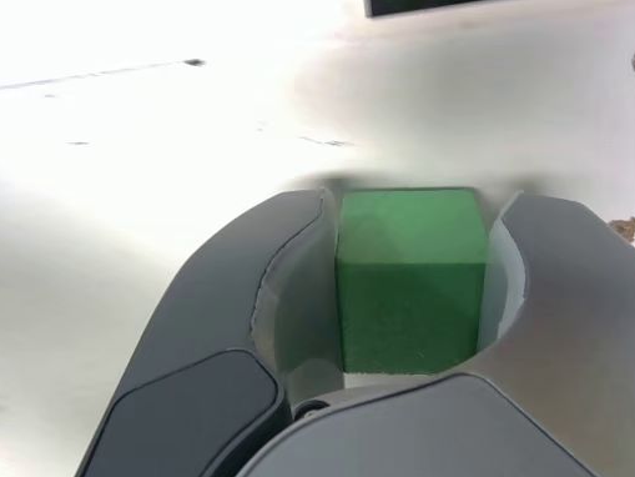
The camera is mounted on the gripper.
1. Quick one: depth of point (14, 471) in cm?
28.5cm
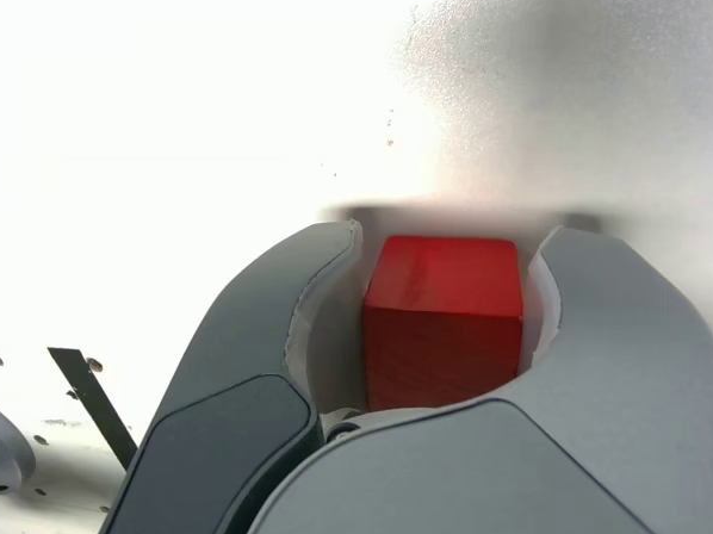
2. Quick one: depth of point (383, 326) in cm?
11.8cm
